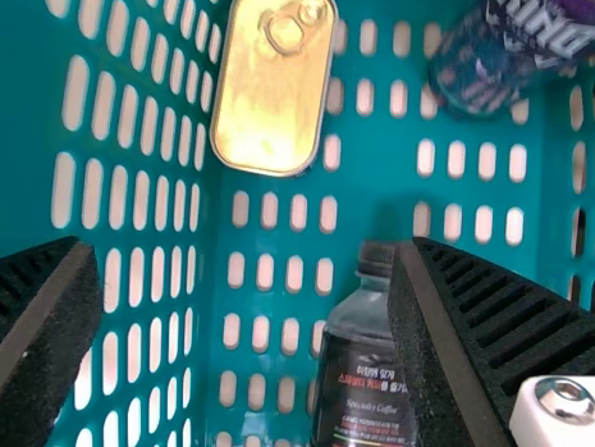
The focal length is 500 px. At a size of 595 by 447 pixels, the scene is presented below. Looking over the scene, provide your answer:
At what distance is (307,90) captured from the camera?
0.843ft

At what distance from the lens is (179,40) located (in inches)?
9.60

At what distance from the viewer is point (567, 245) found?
0.270 meters

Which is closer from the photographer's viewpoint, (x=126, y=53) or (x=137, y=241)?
(x=126, y=53)

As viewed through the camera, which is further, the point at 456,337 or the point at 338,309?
the point at 338,309

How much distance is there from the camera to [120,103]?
7.78 inches

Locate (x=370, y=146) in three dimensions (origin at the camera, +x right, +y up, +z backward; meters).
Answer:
(0.044, 0.047, -0.305)

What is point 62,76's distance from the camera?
0.527ft

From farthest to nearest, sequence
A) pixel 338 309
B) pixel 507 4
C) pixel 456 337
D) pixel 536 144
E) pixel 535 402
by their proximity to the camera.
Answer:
pixel 536 144
pixel 338 309
pixel 507 4
pixel 456 337
pixel 535 402

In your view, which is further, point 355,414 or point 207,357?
point 207,357

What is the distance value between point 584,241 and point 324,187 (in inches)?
5.63

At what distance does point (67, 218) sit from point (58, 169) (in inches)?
0.69

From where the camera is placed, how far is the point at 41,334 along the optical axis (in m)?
0.086

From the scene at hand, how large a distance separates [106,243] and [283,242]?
5.12 inches

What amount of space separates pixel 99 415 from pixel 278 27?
202 mm

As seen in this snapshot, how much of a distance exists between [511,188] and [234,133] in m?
0.167

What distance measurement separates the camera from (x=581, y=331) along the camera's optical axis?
85mm

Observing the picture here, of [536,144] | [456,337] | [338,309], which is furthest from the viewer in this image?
[536,144]

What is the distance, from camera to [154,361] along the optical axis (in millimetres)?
241

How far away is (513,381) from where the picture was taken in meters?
0.078

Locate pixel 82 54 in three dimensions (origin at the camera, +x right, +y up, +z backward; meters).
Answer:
(-0.076, 0.060, -0.171)

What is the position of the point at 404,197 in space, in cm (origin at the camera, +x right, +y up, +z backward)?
(6.5, 1.6, -30.4)

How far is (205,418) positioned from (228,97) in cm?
19.3
